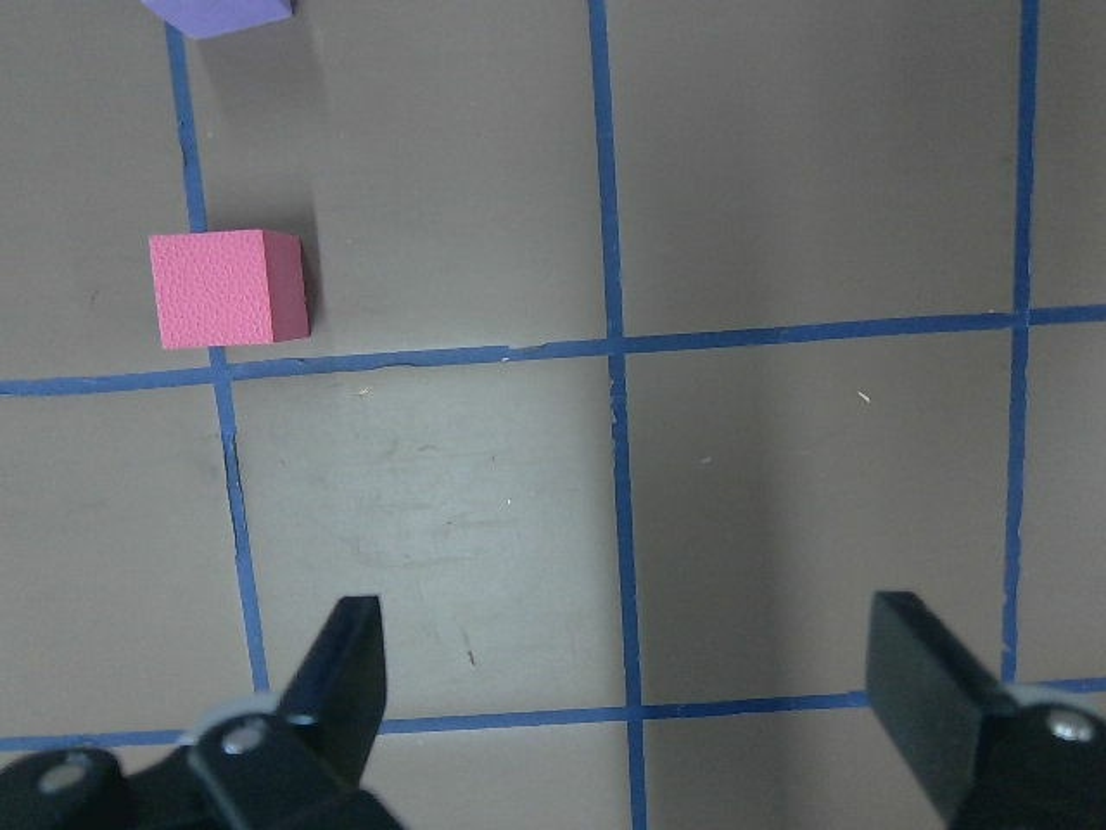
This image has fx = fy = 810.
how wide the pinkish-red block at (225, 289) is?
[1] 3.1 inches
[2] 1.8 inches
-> 1
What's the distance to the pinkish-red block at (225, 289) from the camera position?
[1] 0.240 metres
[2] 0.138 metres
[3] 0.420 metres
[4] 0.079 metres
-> 3
